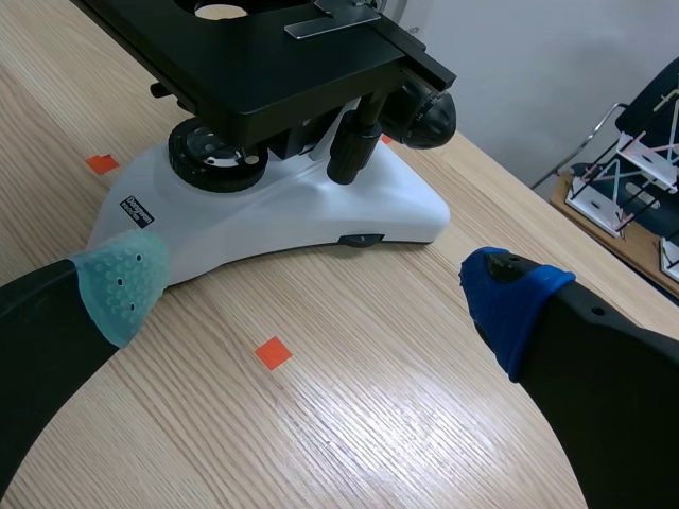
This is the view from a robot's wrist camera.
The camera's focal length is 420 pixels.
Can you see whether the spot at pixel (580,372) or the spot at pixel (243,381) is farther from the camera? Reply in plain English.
Looks like the spot at pixel (243,381).
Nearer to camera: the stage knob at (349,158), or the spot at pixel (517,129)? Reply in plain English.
The stage knob at (349,158), it seems.
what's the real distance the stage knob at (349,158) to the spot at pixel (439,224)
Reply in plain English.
138 millimeters
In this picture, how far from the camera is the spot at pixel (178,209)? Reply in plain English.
Close to 264 millimeters.
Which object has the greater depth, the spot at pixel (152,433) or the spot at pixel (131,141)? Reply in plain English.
That's the spot at pixel (131,141).
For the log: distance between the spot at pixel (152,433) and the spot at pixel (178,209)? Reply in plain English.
Looks like 137 millimeters.
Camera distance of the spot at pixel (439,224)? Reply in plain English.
It's about 377 millimeters away.
